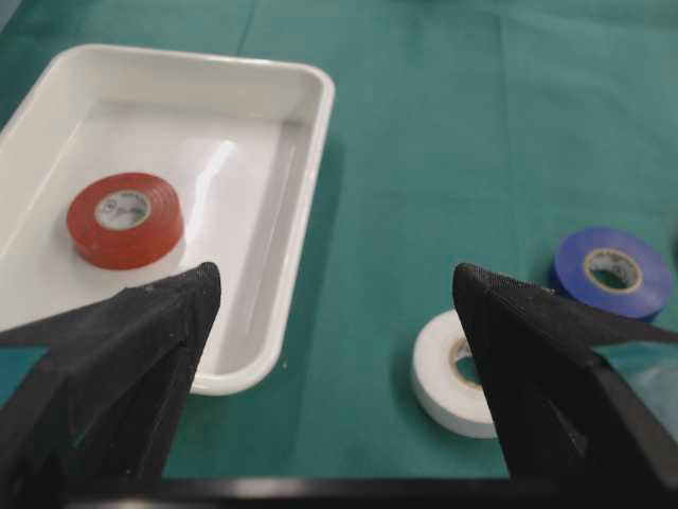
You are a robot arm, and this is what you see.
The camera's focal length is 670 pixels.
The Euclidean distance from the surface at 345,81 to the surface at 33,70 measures 0.272 m.
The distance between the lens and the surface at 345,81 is 0.587 m.
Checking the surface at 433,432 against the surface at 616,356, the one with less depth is the surface at 616,356.
